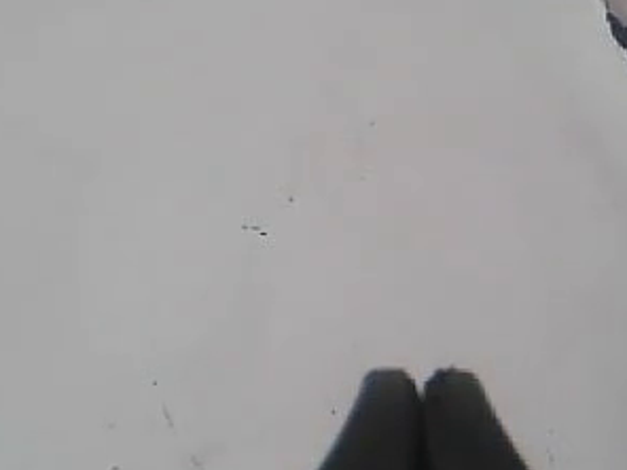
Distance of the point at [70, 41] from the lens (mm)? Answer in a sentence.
Measured from the camera, the point at [70, 41] is 411 mm away.
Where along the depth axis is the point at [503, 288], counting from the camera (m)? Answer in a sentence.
The point at [503, 288] appears at a camera distance of 0.292 m.
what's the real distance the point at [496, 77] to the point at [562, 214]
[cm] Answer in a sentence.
The point at [496, 77] and the point at [562, 214] are 7.1 cm apart.
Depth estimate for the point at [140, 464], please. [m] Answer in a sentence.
The point at [140, 464] sits 0.271 m from the camera.
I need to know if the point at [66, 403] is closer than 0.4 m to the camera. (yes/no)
yes
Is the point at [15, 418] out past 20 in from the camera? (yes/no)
no
